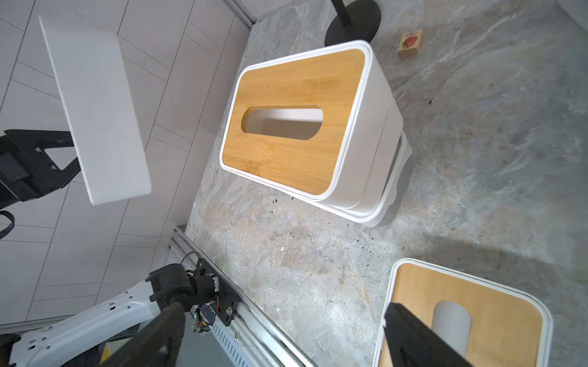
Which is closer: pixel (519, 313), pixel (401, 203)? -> pixel (519, 313)
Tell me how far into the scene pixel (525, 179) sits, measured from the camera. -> 9.5 inches
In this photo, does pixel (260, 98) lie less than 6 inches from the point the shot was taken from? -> nope
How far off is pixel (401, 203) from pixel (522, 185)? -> 5.0 inches
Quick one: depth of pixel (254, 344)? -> 17.0 inches
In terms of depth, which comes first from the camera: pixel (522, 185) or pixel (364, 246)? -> pixel (522, 185)
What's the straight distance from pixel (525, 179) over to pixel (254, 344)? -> 19.7 inches
